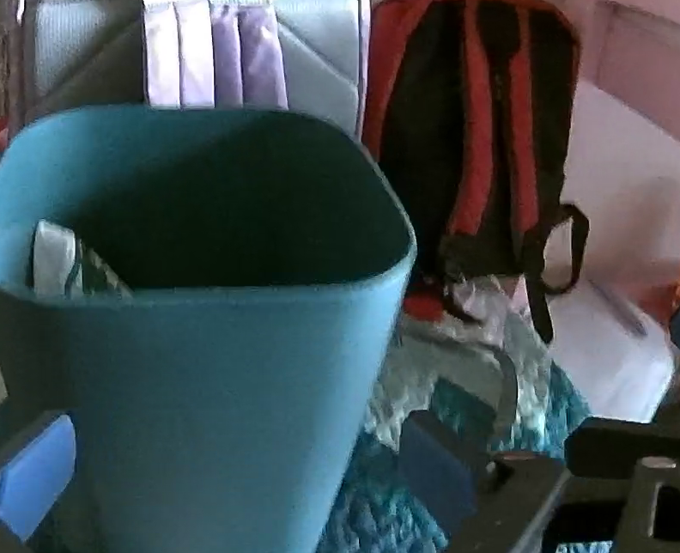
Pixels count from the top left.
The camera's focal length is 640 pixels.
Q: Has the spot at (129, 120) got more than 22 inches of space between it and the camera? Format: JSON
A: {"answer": false}
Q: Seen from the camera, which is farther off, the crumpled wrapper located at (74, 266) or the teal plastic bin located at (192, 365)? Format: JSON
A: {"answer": "crumpled wrapper"}
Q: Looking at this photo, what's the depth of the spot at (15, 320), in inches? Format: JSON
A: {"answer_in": 9.9}
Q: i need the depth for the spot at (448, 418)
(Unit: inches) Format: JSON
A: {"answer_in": 24.4}
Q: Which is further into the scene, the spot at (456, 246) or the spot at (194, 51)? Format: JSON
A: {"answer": "spot at (456, 246)"}
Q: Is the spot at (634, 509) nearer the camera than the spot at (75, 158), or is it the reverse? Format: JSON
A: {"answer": "spot at (634, 509)"}
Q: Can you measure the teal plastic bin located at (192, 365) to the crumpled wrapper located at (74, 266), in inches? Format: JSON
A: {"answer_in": 6.5}
